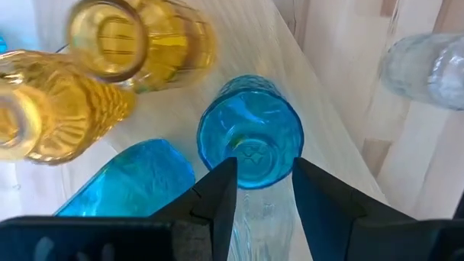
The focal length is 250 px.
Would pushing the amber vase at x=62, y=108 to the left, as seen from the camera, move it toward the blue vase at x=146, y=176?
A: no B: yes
A: no
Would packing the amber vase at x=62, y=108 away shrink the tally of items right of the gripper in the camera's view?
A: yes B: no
B: no
